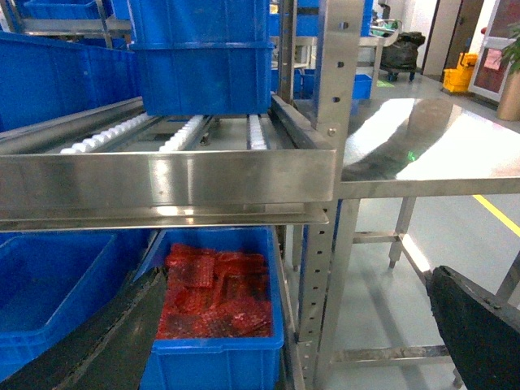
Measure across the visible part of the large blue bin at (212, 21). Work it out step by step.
True size ≈ 30.9 cm
Edges: (132, 21), (266, 21)
Size in the image = 266 - 132 = 134 px
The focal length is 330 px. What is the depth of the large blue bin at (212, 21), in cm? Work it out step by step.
Distance = focal length * true size / size in the image = 330 * 30.9 / 134 = 76.1 cm
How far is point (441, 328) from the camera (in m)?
0.10
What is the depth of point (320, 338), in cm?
83.3
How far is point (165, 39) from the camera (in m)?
0.78
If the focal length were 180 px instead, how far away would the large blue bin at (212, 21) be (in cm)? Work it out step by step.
Distance = focal length * true size / size in the image = 180 * 30.9 / 134 = 41.5 cm
